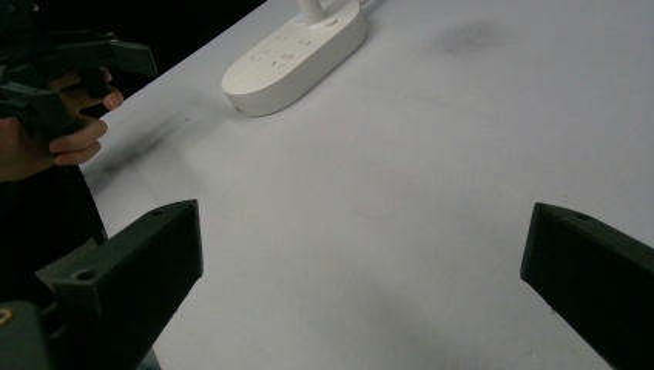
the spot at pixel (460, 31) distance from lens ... 12.4 inches
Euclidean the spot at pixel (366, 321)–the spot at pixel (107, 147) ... 16.5 inches
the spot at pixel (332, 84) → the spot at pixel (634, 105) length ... 9.0 inches
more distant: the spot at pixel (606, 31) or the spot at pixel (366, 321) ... The spot at pixel (606, 31)
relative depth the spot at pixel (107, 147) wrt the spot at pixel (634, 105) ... 9.2 inches
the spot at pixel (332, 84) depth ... 13.1 inches
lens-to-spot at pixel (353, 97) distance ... 12.0 inches
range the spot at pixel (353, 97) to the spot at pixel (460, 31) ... 4.8 inches
